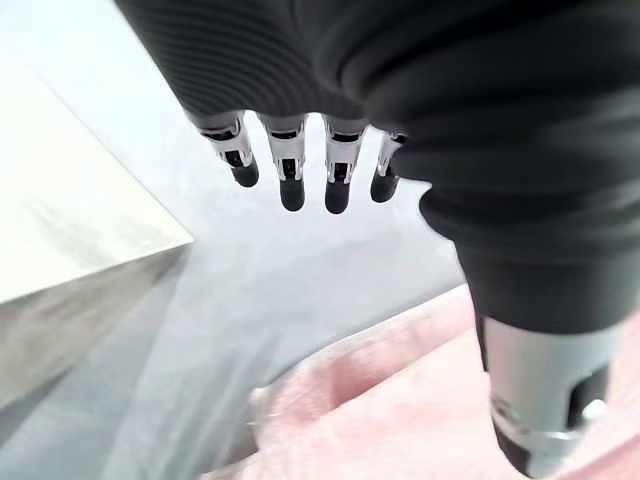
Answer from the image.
Which is farther away in this picture, the point at (372, 343) or the point at (246, 174)? Answer: Comparing the point at (372, 343) with the point at (246, 174), the object at greater depth is the point at (372, 343).
From where the camera sits, does the point at (218, 71) lie nearer than the point at (89, 386)? (Y/N) Answer: Y.
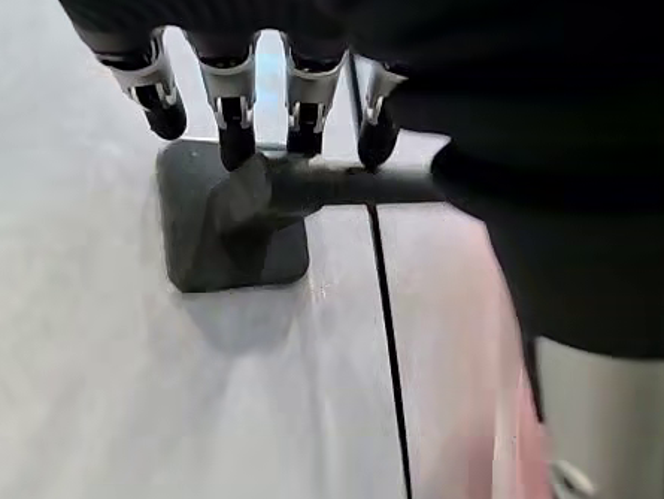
Which is farther away in this picture, the point at (399, 59) or the point at (199, 275)? Answer: Comparing the point at (399, 59) with the point at (199, 275), the object at greater depth is the point at (199, 275).
From where the camera sits, does the point at (26, 378) lie nearer than the point at (603, 260)? (Y/N) Answer: N.
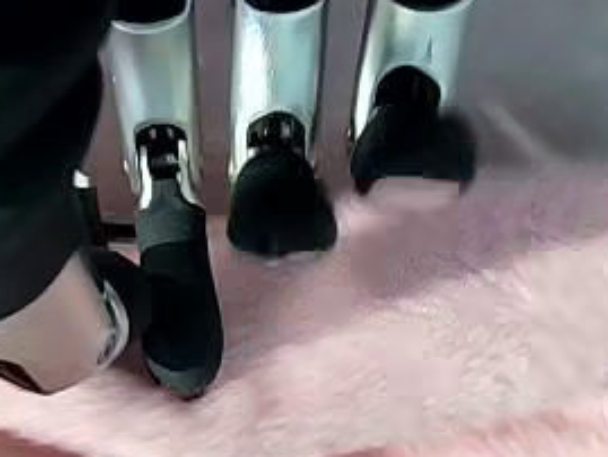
Which is farther away in this picture, the point at (249, 202) or the point at (16, 218)? Answer: Comparing the point at (249, 202) with the point at (16, 218), the object at greater depth is the point at (249, 202).
From where the camera sits, does the point at (134, 324) lie nearer than the point at (455, 164)? (Y/N) Answer: Y.
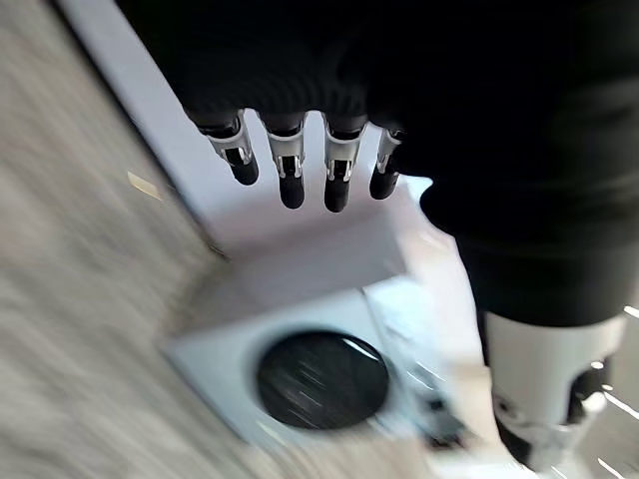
Which is farther away in this picture, the point at (354, 327) or the point at (616, 330)? Answer: Comparing the point at (354, 327) with the point at (616, 330), the object at greater depth is the point at (354, 327).
From where the camera sits, does the point at (146, 214) lie nearer than the point at (611, 210)? (Y/N) Answer: N.
